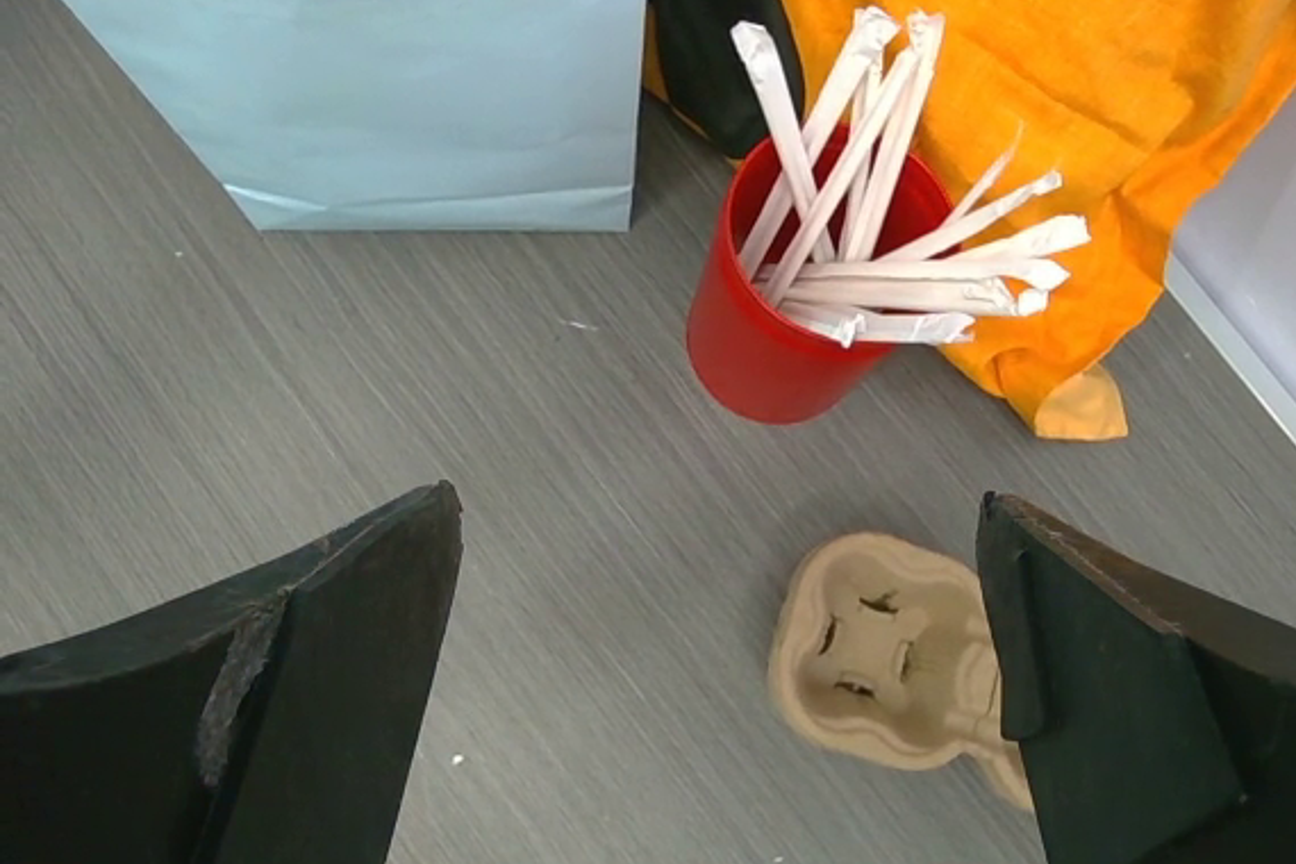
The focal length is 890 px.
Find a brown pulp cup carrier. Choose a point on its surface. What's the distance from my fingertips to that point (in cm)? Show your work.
Where the fingertips would meet: at (714, 513), depth ≈ 14.9 cm
Brown pulp cup carrier: at (881, 669), depth ≈ 46.9 cm
Ahead = object depth − fingertip depth = 46.9 − 14.9 = 32.0 cm
Right of the fingertips ≈ 8.2 cm
Down from the fingertips ≈ 12.1 cm
Distance = √(ahead² + right² + down²) = √(32.0² + 8.2² + 12.1²) = 35.2 cm
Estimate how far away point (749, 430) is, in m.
0.51
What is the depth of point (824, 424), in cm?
52.2
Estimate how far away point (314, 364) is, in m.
0.49
